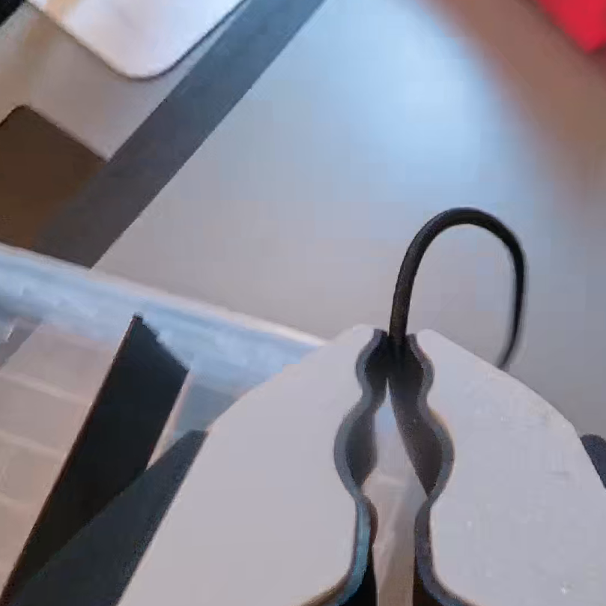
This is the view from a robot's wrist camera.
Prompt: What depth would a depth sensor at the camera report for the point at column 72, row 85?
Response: 19.5 inches

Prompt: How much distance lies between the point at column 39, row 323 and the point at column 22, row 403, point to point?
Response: 2.1 inches

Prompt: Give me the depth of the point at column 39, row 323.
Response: 16.6 inches

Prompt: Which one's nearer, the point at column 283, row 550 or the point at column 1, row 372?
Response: The point at column 283, row 550

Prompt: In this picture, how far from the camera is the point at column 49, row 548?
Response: 11.6 inches

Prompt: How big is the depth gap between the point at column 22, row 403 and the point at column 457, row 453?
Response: 12.5 inches

